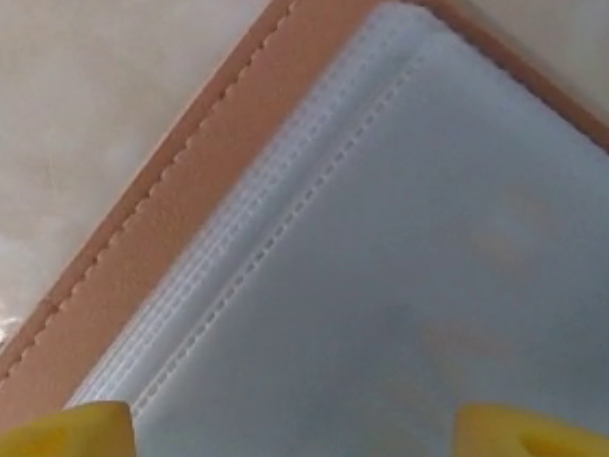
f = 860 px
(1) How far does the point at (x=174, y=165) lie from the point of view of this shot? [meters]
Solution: Depth: 0.121 meters.
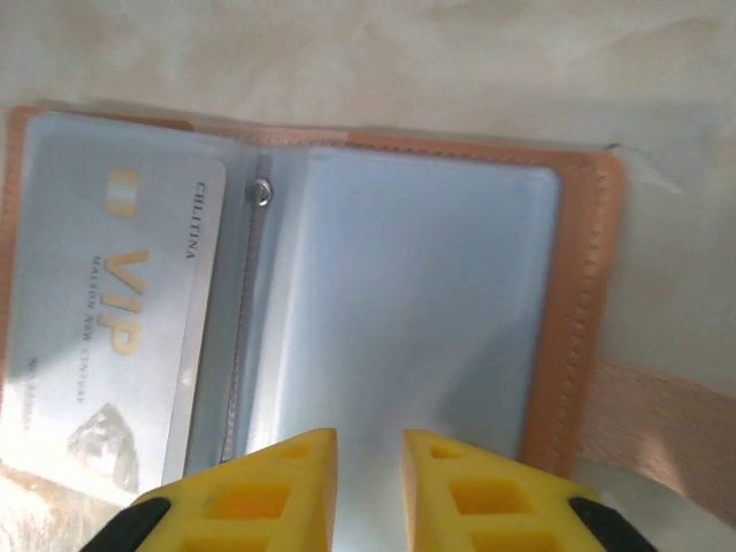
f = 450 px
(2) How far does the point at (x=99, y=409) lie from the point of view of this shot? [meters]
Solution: Depth: 0.116 meters.
